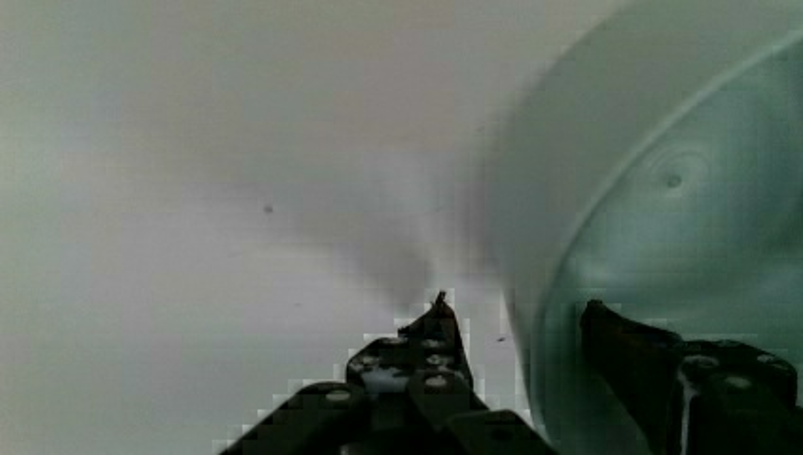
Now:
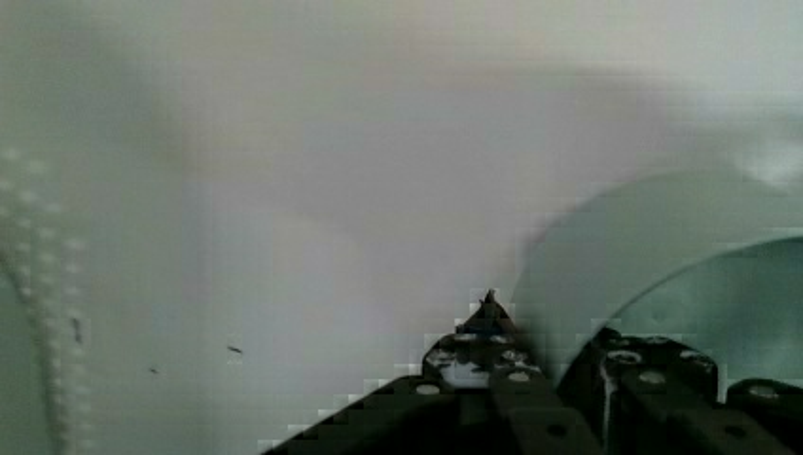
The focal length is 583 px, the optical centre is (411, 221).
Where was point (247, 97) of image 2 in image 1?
out of view
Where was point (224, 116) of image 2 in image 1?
out of view
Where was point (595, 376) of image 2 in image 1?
on the gripper
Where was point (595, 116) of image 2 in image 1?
out of view
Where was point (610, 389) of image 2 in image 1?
on the gripper
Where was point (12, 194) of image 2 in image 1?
out of view
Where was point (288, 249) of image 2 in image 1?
out of view
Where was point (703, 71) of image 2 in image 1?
out of view
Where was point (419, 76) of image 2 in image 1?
out of view
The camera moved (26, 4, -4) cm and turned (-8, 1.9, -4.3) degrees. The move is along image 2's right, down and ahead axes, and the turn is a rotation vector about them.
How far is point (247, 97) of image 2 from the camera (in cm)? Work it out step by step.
Match in image 1: out of view, so can't triangulate
Depth by eye ≈ 20.1 cm
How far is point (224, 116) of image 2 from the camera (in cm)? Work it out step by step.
Match in image 1: out of view, so can't triangulate
Depth by eye ≈ 20.1 cm
